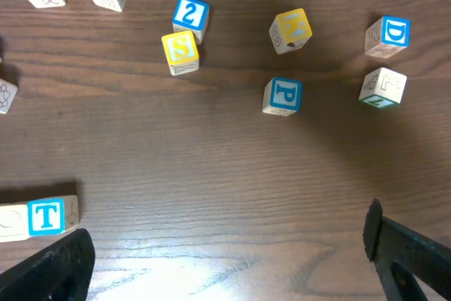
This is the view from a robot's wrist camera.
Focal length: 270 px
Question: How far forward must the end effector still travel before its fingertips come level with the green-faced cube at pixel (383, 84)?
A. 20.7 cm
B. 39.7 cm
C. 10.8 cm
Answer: A

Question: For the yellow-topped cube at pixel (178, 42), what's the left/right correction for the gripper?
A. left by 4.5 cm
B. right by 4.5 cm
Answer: A

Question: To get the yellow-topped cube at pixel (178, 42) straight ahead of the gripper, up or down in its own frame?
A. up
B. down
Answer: A

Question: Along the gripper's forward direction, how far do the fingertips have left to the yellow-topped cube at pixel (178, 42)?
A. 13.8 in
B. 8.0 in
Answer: B

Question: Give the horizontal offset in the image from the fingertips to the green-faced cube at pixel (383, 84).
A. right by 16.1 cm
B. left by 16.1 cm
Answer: A

